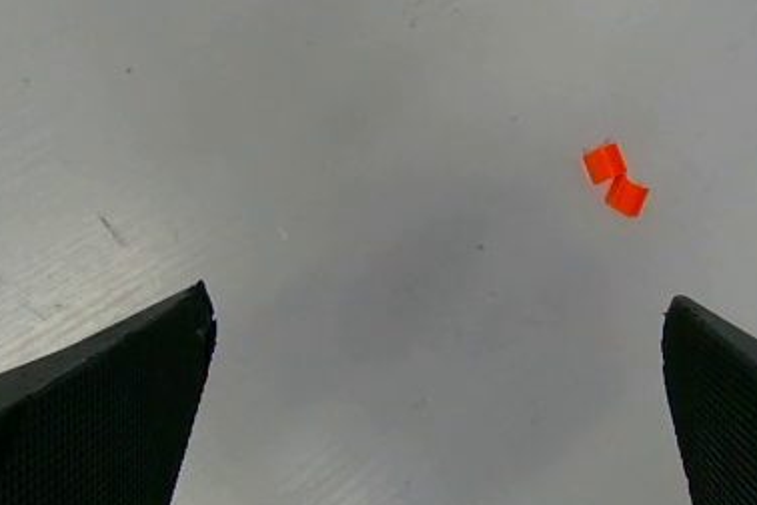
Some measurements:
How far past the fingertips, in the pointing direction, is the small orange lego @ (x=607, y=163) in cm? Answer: 18.5
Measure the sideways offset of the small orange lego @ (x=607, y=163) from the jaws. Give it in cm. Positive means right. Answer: 7.4
